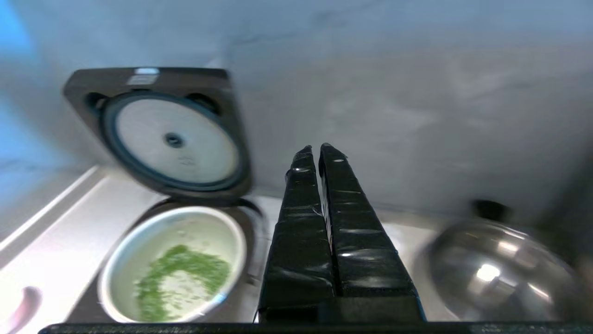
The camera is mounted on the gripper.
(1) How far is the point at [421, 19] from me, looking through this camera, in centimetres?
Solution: About 49.3 cm.
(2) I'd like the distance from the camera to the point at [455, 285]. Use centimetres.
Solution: About 60.1 cm.
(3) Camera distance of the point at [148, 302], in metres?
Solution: About 0.543 m.
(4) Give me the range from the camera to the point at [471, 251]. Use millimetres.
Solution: About 620 mm.
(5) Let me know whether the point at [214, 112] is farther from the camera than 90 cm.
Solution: Nope.
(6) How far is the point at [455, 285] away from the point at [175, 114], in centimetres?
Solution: About 61.8 cm.
